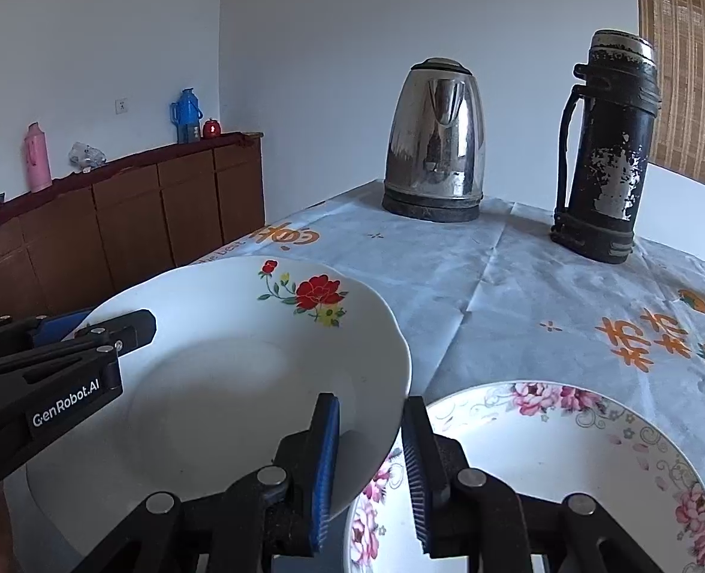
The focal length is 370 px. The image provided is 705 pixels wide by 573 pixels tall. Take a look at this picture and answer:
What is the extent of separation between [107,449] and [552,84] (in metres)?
1.841

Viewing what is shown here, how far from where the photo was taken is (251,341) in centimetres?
18.5

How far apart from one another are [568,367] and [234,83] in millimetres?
2657

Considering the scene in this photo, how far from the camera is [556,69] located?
4.137ft

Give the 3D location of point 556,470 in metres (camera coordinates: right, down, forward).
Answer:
(0.106, 0.095, 0.153)

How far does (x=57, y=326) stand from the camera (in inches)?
5.74

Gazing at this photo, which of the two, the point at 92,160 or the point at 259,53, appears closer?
the point at 92,160

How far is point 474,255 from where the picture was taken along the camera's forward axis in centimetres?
41.7

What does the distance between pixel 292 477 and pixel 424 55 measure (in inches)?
76.04

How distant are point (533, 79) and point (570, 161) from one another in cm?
41.8

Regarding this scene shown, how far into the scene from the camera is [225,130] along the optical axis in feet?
7.912

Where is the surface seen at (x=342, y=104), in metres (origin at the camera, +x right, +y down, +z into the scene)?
(-0.065, -1.024, 1.892)

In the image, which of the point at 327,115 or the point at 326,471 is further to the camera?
the point at 327,115

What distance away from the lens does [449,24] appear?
4.617ft

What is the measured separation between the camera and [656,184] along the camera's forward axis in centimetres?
123.6

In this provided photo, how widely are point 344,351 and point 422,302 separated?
171mm

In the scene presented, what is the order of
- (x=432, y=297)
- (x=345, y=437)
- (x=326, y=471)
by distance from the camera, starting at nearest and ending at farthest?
(x=326, y=471) < (x=345, y=437) < (x=432, y=297)

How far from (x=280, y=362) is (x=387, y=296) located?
0.556 feet

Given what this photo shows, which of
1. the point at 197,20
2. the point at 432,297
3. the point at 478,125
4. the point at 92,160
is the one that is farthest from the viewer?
the point at 197,20

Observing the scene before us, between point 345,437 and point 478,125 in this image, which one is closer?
point 345,437

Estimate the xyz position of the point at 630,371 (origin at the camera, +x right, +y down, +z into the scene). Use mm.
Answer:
(224, 65, 228)

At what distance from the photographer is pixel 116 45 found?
150.6 centimetres

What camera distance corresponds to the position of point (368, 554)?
10.7 cm
